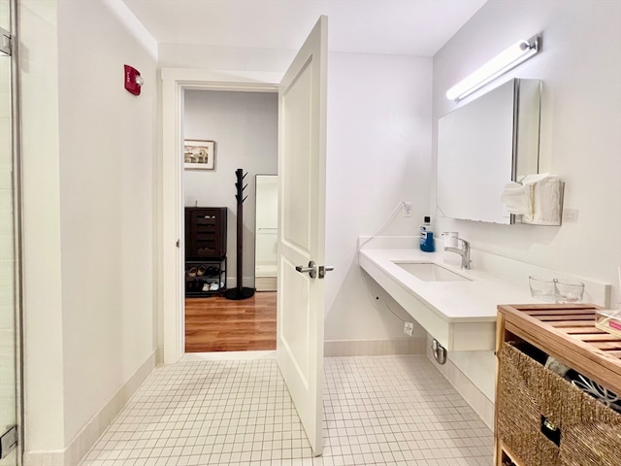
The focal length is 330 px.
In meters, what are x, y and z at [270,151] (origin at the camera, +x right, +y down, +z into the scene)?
(-0.54, -1.08, 4.44)

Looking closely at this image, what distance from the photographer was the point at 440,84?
2.33m

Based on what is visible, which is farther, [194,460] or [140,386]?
[140,386]

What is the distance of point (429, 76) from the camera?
8.02 feet

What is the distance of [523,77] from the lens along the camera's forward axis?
1.55 metres

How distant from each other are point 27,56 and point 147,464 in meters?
1.75

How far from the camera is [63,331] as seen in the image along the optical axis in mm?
1360

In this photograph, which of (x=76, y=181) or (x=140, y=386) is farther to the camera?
(x=140, y=386)

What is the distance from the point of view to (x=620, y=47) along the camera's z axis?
3.62 feet

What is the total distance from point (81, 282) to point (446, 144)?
2.14 meters

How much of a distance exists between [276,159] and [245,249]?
4.19 ft

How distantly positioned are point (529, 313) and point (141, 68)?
2.35m

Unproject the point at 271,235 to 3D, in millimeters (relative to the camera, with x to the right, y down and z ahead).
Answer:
(-526, 32, 4453)

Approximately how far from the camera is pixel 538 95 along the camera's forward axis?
4.75 feet

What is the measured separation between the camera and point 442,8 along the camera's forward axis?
184 cm

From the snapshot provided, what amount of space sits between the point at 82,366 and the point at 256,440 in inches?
34.2

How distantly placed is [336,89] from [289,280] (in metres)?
1.39

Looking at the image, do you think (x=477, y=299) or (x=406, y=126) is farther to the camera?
(x=406, y=126)

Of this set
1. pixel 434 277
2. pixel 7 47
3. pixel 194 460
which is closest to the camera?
pixel 7 47

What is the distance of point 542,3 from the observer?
4.68 ft

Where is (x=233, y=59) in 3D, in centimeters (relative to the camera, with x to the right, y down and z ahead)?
(-54, -121, 232)

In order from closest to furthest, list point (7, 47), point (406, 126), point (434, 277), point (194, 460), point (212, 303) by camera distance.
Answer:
point (7, 47) → point (194, 460) → point (434, 277) → point (406, 126) → point (212, 303)

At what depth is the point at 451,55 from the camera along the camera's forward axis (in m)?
2.17
